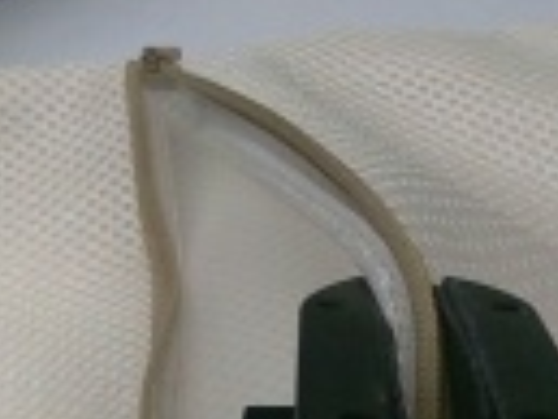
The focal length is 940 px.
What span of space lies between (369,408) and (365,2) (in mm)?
282

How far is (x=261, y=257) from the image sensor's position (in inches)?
8.75

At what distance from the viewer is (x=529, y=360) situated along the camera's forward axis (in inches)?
3.40

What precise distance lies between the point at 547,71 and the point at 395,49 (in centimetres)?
4.4

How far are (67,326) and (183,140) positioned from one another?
6.3 centimetres

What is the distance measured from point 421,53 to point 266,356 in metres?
0.114

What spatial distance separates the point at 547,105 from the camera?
0.845ft

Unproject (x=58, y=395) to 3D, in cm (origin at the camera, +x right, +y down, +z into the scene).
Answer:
(-4.7, 4.0, 20.0)

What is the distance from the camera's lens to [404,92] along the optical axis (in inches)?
10.39

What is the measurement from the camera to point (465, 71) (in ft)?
0.874

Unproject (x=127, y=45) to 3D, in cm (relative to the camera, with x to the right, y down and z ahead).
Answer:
(-5.2, -5.6, 33.7)

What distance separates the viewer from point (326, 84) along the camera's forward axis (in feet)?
0.884

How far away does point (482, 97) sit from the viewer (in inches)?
10.18

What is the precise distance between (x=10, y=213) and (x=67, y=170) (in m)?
0.018

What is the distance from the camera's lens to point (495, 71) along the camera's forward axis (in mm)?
268

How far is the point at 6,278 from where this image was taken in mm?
229

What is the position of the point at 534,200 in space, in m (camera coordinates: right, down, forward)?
(0.064, -0.002, 0.234)
